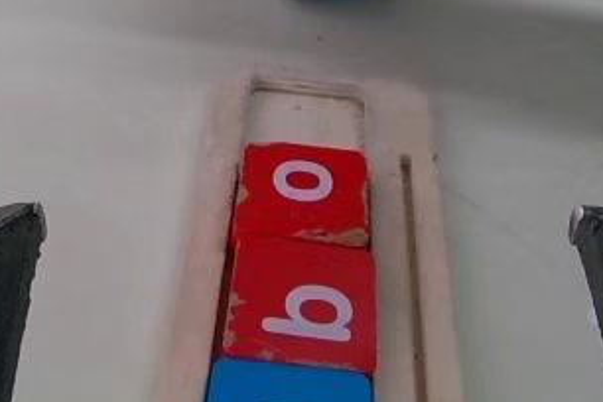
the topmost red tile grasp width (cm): 3.0
